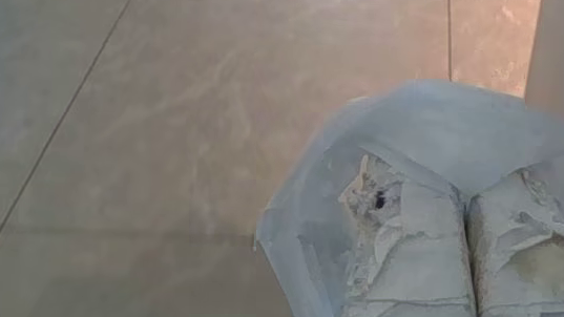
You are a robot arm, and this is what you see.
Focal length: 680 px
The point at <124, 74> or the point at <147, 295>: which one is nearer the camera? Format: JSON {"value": "point at <147, 295>"}
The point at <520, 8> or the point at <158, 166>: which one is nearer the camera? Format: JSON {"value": "point at <158, 166>"}
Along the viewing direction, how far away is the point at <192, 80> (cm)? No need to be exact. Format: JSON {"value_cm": 122}
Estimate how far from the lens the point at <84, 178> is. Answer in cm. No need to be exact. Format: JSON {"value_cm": 108}
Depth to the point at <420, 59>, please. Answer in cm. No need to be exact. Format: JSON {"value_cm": 120}
